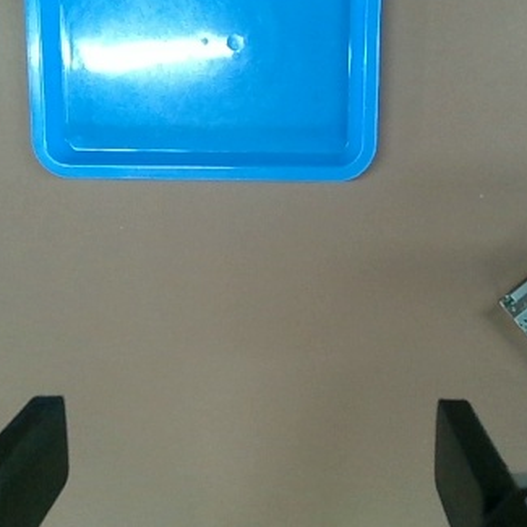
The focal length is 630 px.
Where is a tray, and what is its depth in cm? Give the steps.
Location: (205, 23)
Opposite edges: (28, 35), (378, 35)
Size in the image = 378 − 28 = 350 px
True size ≈ 33.1 cm
Depth = focal length × true size / size in the image = 630 × 33.1 / 350 = 59.6 cm
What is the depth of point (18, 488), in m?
0.125
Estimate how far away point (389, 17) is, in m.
0.610
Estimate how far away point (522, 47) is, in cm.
61.2
